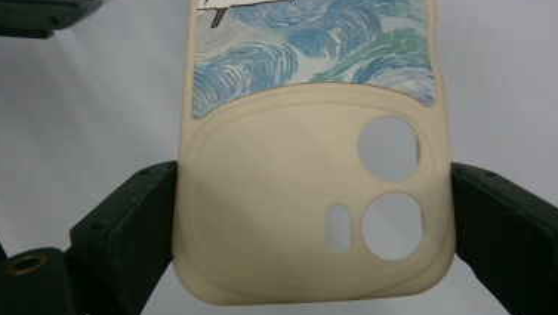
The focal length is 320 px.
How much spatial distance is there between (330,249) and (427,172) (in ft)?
0.101

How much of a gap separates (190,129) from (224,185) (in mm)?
18

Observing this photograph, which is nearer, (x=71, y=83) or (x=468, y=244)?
(x=468, y=244)

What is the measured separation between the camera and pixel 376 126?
24.0 cm

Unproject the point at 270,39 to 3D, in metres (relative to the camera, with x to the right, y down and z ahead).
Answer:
(-0.002, -0.032, 0.087)

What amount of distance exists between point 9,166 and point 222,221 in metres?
0.241

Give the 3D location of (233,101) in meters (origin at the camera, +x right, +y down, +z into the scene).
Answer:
(-0.012, -0.015, 0.084)

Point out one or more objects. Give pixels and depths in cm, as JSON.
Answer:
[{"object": "phone case", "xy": [313, 195], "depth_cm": 7.9}]

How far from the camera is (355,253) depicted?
0.081m

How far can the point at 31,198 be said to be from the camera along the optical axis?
0.759 feet

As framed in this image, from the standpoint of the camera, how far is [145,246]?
70mm

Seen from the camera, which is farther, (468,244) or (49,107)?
(49,107)

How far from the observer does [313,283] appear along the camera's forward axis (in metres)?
0.081

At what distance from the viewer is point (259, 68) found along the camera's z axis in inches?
3.35

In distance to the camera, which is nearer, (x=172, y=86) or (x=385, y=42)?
(x=385, y=42)

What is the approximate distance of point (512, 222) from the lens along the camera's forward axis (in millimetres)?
65

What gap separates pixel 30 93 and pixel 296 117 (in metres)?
0.261

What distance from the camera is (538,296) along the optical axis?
6.0 centimetres
